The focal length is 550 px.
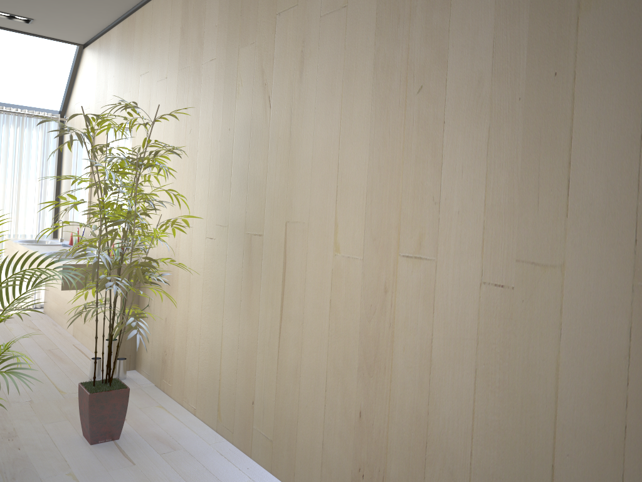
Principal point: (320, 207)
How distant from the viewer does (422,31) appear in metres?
1.96

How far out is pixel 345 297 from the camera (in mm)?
2223

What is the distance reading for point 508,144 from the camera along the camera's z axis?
1.67 metres

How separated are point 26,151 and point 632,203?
5893mm

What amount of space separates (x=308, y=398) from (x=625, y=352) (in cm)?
137

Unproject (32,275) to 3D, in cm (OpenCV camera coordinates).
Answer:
(-129, 30, 248)

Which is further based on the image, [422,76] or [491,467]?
[422,76]

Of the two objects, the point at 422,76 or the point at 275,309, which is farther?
the point at 275,309

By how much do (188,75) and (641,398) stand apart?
3.02 m

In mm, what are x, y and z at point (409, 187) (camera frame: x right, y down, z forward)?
(315, -70, 1974)

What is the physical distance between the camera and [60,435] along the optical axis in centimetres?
285

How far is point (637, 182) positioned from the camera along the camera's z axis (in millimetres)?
1372

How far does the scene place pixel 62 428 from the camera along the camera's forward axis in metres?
2.94

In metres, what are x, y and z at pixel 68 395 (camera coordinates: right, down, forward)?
(-1.56, 1.16, 3.43)

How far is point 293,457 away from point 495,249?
1.40 metres

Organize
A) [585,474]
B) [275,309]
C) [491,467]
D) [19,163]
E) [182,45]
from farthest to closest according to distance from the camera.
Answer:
1. [19,163]
2. [182,45]
3. [275,309]
4. [491,467]
5. [585,474]

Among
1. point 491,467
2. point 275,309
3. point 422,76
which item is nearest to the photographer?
point 491,467

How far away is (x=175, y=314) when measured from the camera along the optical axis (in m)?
3.52

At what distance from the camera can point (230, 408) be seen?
9.53 ft

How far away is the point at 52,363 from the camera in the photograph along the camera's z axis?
13.3 ft

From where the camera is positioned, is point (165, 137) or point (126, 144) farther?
point (126, 144)

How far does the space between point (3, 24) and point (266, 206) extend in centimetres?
388

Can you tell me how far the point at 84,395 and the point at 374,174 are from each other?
187cm
